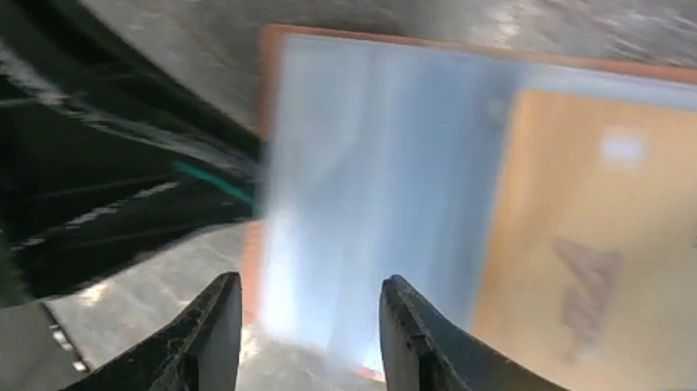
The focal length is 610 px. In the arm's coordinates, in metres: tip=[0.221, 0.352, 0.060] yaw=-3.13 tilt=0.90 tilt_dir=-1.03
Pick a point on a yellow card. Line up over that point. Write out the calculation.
Yellow card: pixel (624, 202)
Where the gripper would land: (388, 254)
Offset right in the image ≈ 0.065 m
Offset up in the image ≈ 0.019 m
Image right, in the arm's axes = (cos(yaw), sin(yaw)) = (cos(-3.13), sin(-3.13)) = (-1.000, -0.012)
Image up, in the arm's axes = (-sin(yaw), cos(yaw)) = (0.012, -1.000)
Move = offset right * image right + offset up * image up = 0.065 * (-1.000, -0.012) + 0.019 * (0.012, -1.000) = (-0.065, -0.020) m
New position = tip + move = (0.221, 0.352) + (-0.065, -0.020) = (0.156, 0.332) m
Distance to move = sqrt((-0.065)^2 + (-0.020)^2) = 0.068 m
Already lined up (within 0.02 m)? 0.068 >= 0.02, so no
